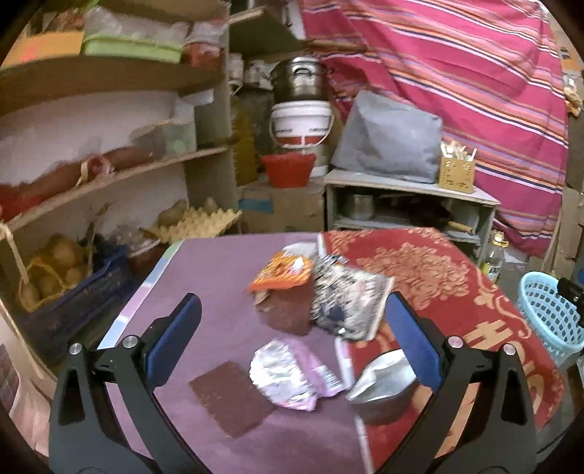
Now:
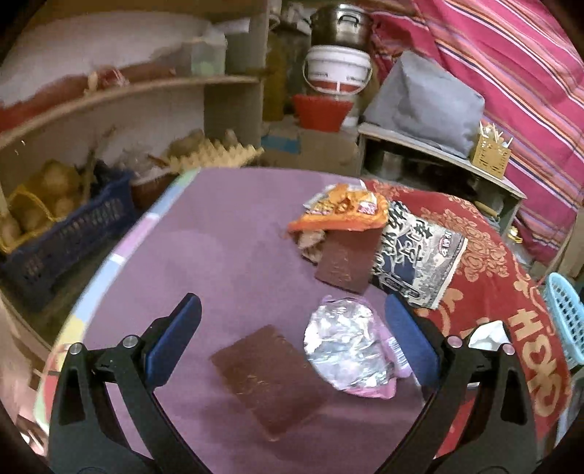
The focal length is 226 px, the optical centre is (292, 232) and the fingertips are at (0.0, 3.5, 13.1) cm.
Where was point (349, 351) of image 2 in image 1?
[284, 377]
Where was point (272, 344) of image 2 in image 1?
[231, 373]
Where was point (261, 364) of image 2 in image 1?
[223, 387]
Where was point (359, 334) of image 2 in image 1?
[291, 365]
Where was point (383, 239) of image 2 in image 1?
[315, 290]
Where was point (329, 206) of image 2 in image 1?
[269, 271]
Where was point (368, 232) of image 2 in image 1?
[296, 288]
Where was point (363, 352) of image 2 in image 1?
[294, 377]
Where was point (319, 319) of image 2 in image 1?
[262, 355]
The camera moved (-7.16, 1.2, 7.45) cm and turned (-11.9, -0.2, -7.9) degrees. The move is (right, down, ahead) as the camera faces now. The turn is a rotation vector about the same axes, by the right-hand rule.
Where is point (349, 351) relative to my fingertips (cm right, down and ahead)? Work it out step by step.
Match in image 1: (284, 377)
Lens distortion: too large to triangulate
Estimated depth ≈ 14.8 cm
Right of the camera ≈ 4.3 cm
Down from the camera ≈ 8.9 cm
From the fingertips = (right, down, depth) - fingertips = (4.3, 8.9, 14.8) - (0.0, 3.5, 13.1) = (4.3, 5.4, 1.7) cm
Between the fingers? no
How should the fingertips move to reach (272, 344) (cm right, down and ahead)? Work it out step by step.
Match in image 1: (231, 373)
Lens distortion: too large to triangulate
Estimated depth ≈ 16.4 cm
Right of the camera ≈ -1.6 cm
Down from the camera ≈ 8.9 cm
From the fingertips = (right, down, depth) - fingertips = (-1.6, 8.9, 16.4) - (0.0, 3.5, 13.1) = (-1.6, 5.4, 3.3) cm
Between the fingers? no
